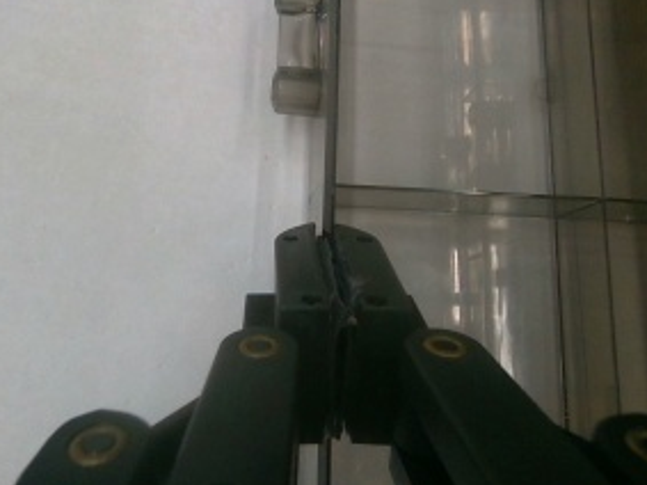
At what distance from the camera does the small handle @ 300,42 appear? Measure in mm. A rough figure will do.
134

At what distance from the camera does the surface at 501,158 appear? Measure in mm. A rough figure will do.
140

At what distance from the camera does the surface at 364,348 appear? Measure in mm. A rough figure will do.
73

At what distance from the camera does the surface at 554,177 appear? Measure in mm. A rough figure will do.
141

At what distance from the camera does the surface at 595,234 appear? Measure in mm. A rough figure will do.
139

At what distance from the camera does the surface at 30,287 appear? Measure in mm. A rough figure will do.
110

